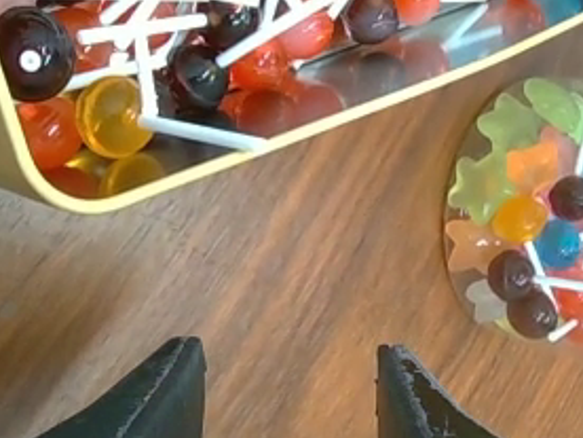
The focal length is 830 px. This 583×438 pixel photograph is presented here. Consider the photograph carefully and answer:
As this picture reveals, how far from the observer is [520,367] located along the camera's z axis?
28.1 cm

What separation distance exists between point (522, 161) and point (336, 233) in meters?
0.062

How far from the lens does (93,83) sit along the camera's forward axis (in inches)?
5.78

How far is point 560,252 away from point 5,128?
0.538ft

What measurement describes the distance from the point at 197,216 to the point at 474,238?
0.298 ft

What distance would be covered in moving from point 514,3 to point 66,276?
5.44 inches

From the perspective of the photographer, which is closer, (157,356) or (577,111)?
(157,356)

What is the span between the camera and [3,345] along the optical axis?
0.167 metres

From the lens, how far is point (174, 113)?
16.9 centimetres

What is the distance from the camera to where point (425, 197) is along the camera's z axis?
23.8 centimetres

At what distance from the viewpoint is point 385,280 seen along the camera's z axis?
0.765ft

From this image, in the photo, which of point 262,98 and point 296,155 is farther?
point 296,155

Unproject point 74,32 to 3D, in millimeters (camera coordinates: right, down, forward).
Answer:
(-38, -33, 146)

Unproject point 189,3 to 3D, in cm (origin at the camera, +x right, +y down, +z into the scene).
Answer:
(-2.0, -4.2, 16.2)

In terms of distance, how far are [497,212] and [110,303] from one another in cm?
11.5

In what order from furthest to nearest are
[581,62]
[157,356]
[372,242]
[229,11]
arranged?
[581,62], [372,242], [229,11], [157,356]

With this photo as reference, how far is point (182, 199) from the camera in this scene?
18.8cm

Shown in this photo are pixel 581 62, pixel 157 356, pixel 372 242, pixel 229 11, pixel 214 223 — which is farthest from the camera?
pixel 581 62

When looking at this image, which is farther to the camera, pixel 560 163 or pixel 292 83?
pixel 560 163

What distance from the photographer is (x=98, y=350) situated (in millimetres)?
180

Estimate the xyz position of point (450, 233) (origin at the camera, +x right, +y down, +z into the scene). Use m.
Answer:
(0.048, 0.004, 0.243)

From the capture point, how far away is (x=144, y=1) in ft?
0.500

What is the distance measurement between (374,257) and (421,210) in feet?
0.070
